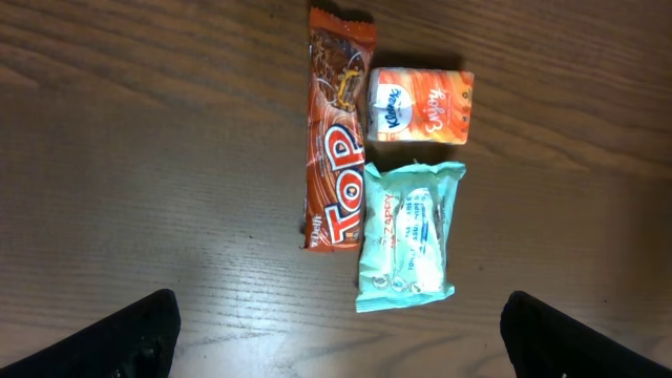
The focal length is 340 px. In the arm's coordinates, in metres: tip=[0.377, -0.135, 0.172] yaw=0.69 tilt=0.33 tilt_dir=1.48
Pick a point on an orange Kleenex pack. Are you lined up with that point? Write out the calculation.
Orange Kleenex pack: pixel (418, 98)
Where the gripper would land: (282, 183)
Gap right in the picture ~ 0.095 m
Gap up in the picture ~ 0.064 m
Picture right, in the arm's axes = (cos(yaw), sin(yaw)) = (cos(0.69), sin(0.69)) = (0.771, 0.637)
Picture up, in the arm's axes = (-sin(yaw), cos(yaw)) = (-0.637, 0.771)
Move = gap right * picture right + gap up * picture up = 0.095 * (0.771, 0.637) + 0.064 * (-0.637, 0.771) = (0.032, 0.110) m
New position = tip + move = (0.377, -0.135) + (0.032, 0.110) = (0.409, -0.025) m
Distance to move = sqrt(0.032**2 + 0.110**2) = 0.115 m
Lined up (within 0.02 m)? 0.115 >= 0.02, so no
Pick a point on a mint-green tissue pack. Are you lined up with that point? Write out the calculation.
Mint-green tissue pack: pixel (412, 192)
Where the gripper would land: (282, 183)
Gap right in the picture ~ 0.092 m
Gap up in the picture ~ -0.005 m
Picture right, in the arm's axes = (cos(yaw), sin(yaw)) = (cos(0.69), sin(0.69)) = (0.771, 0.637)
Picture up, in the arm's axes = (-sin(yaw), cos(yaw)) = (-0.637, 0.771)
Move = gap right * picture right + gap up * picture up = 0.092 * (0.771, 0.637) + (-0.005) * (-0.637, 0.771) = (0.074, 0.055) m
New position = tip + move = (0.377, -0.135) + (0.074, 0.055) = (0.451, -0.080) m
Distance to move = sqrt(0.074**2 + 0.055**2) = 0.092 m
Lined up (within 0.02 m)? 0.092 >= 0.02, so no
